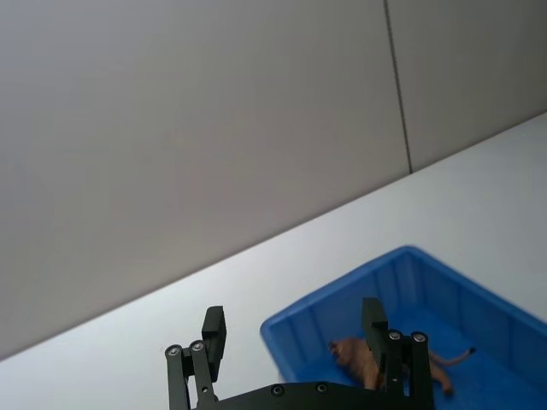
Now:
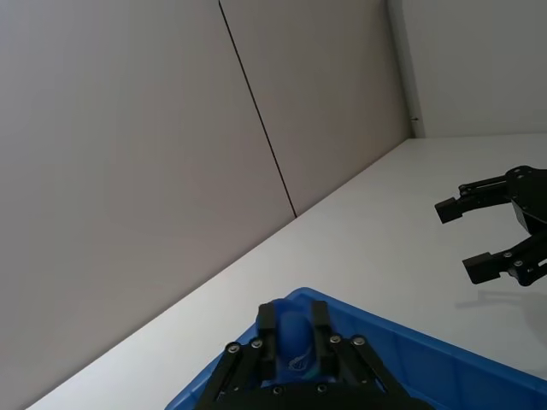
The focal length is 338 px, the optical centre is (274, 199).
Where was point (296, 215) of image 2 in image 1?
[411, 171]
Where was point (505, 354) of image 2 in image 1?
out of view
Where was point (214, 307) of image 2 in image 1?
[314, 245]
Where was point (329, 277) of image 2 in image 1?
[440, 241]
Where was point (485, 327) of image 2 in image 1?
out of view
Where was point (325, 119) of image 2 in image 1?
[470, 65]
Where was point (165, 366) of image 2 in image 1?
[263, 287]
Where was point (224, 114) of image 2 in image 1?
[355, 50]
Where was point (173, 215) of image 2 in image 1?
[288, 151]
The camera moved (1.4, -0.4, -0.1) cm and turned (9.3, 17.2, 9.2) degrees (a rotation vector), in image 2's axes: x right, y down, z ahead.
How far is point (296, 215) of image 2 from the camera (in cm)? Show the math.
In image 1: (411, 171)
Lens distortion: small
With the camera's turn undone = (411, 171) rotated by (-9.3, -17.2, -9.2) degrees = (301, 214)
Disparity in x = 301 − 296 = 5 px, too small to triangulate
Estimated depth ≈ 69.4 cm
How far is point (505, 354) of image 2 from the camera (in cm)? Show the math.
In image 1: out of view, so can't triangulate
Estimated depth ≈ 29.1 cm
